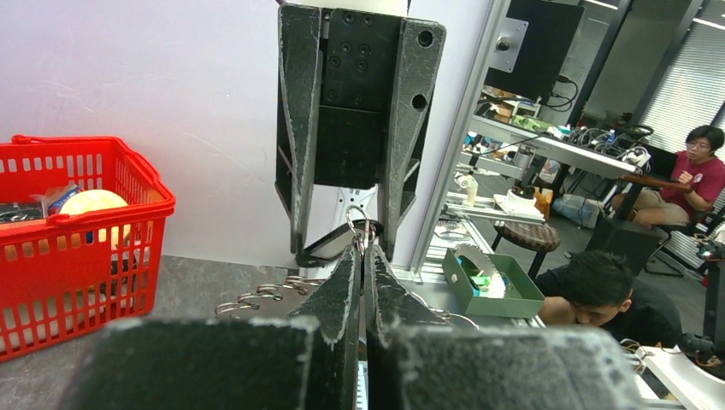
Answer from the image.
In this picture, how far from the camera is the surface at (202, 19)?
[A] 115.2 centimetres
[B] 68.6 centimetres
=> B
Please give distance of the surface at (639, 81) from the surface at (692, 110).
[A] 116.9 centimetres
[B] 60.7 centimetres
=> B
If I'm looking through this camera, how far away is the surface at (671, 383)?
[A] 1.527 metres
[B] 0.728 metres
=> B
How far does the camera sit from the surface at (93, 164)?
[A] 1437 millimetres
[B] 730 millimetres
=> B
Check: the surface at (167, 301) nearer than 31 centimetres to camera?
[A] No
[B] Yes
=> A
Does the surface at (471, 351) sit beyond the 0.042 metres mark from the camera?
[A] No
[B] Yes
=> A
